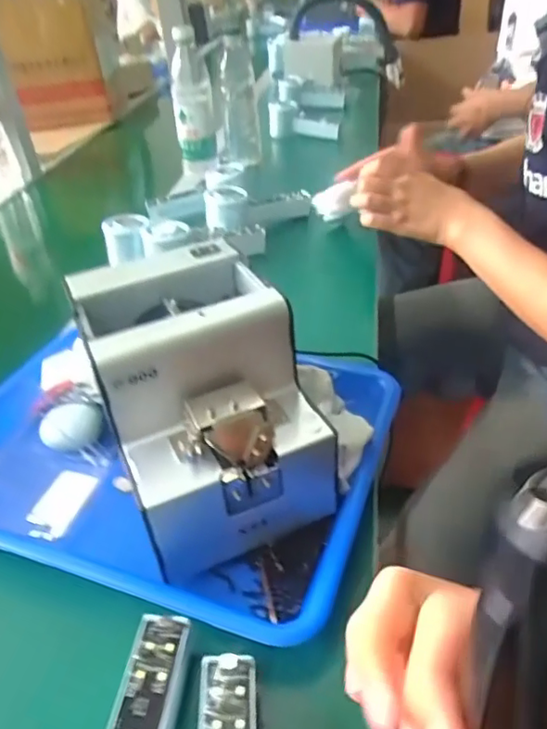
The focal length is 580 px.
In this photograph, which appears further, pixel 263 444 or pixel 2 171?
pixel 2 171

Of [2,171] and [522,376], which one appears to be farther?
[2,171]

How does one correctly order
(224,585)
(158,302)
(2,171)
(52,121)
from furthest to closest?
1. (52,121)
2. (2,171)
3. (158,302)
4. (224,585)

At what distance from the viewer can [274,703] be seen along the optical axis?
317 mm

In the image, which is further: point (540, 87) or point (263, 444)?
point (540, 87)

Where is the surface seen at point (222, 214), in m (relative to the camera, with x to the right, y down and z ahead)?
(-0.066, -0.191, 0.735)

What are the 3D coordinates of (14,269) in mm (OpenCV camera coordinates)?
(-513, -188, 1141)

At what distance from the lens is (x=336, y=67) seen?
57.93 inches

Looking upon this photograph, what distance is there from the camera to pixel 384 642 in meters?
0.187

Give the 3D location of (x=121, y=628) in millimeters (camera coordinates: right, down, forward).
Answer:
(-95, 165, 361)

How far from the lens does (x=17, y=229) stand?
1.093 meters

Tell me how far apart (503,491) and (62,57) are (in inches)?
53.73

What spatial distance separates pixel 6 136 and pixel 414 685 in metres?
1.136

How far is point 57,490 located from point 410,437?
0.940m

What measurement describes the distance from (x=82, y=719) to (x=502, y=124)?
1445mm

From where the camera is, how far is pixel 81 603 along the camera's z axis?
1.212 feet

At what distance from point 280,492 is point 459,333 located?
58.6cm

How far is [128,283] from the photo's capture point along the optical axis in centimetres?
39.4

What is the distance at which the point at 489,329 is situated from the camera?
837mm

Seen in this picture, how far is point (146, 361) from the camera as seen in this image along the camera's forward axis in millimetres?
336

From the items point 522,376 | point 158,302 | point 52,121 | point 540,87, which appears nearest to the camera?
point 158,302

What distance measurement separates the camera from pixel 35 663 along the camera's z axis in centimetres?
34.5

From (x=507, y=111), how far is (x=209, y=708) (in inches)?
54.65
